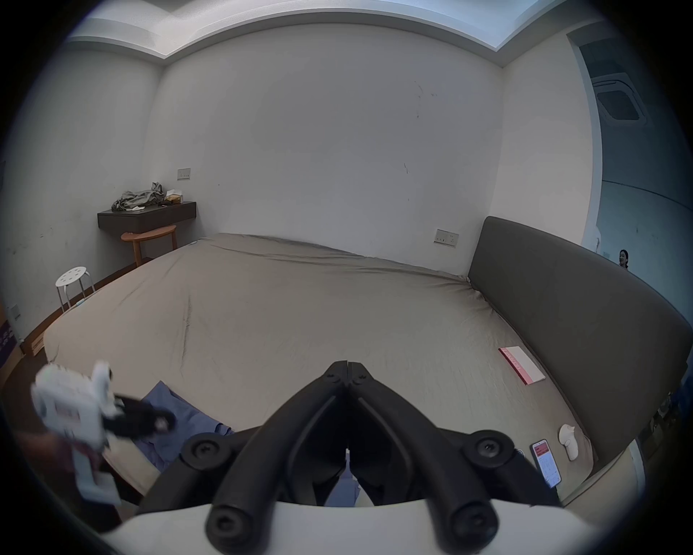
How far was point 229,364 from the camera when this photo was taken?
437 mm

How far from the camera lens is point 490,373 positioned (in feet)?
1.746

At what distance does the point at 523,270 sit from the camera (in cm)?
78.9

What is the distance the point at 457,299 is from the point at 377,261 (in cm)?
57.3

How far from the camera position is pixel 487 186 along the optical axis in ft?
3.812

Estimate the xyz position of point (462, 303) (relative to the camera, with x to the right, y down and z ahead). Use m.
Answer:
(0.624, 0.137, 0.990)

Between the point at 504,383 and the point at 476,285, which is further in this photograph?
the point at 476,285

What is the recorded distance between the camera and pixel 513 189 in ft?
3.131

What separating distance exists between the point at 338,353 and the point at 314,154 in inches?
48.32

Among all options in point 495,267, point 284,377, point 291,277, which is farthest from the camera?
point 495,267

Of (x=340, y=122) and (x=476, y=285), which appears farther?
(x=476, y=285)

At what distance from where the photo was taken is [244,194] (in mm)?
1336

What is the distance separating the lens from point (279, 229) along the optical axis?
142.5cm

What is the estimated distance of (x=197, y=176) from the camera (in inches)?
50.65

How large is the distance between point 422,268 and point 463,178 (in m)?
0.711

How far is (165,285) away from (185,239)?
3.878ft

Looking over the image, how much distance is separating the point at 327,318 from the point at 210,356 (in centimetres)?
39.6

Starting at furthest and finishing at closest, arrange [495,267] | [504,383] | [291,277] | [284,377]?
[495,267] → [291,277] → [504,383] → [284,377]

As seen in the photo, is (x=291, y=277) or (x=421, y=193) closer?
(x=291, y=277)

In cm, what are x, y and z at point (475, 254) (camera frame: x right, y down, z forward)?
(94.2, -17.3, 130.8)

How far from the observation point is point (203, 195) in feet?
4.428

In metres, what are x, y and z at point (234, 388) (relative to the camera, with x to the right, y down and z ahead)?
(-0.254, 0.251, 0.379)

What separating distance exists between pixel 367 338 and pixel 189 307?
0.630m
